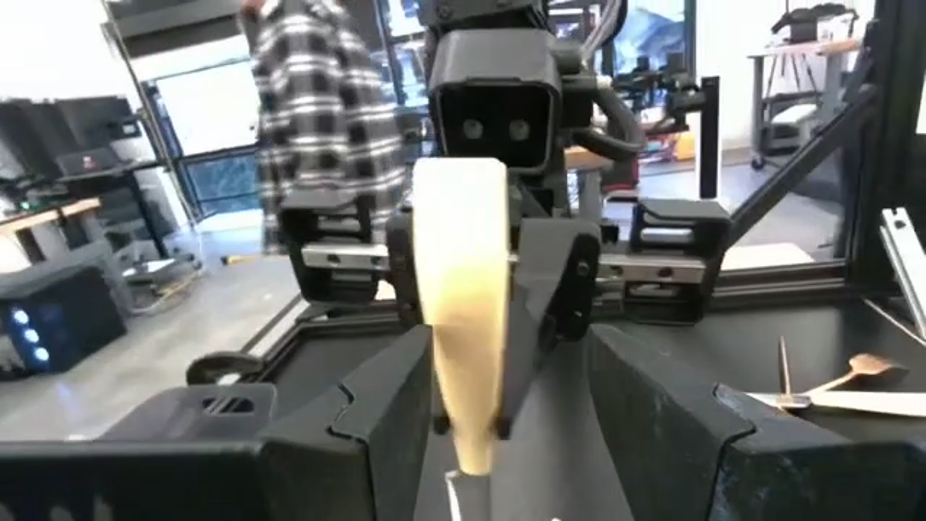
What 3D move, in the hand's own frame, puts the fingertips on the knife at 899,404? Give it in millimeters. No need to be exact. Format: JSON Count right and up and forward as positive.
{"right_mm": 340, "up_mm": -181, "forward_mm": 221}
